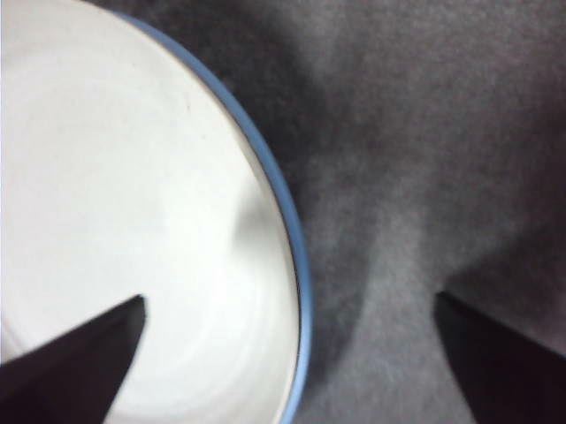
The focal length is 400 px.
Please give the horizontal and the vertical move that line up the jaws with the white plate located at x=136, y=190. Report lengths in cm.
left by 6.0 and up by 2.4
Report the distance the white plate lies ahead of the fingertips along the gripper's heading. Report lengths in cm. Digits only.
4.2
